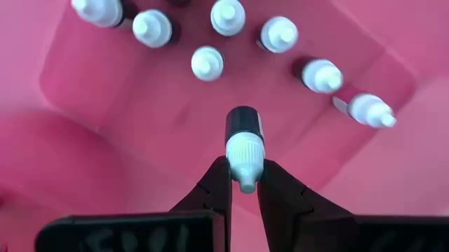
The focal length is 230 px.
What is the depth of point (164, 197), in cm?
19.0
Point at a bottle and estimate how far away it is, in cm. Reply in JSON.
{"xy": [228, 10], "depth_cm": 10.3}
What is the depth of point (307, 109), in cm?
16.9
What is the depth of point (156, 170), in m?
0.189
